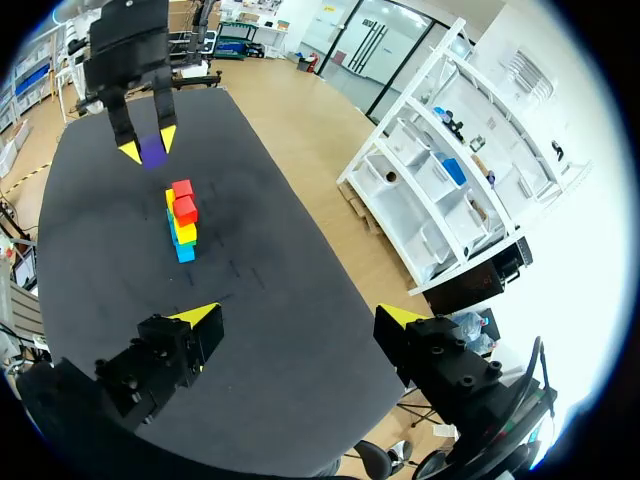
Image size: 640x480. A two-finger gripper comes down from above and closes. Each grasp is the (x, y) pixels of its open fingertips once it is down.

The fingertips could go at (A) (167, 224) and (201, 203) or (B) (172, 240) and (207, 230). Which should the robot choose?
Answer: A

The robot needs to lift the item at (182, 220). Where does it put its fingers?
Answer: [[167, 214], [200, 206]]

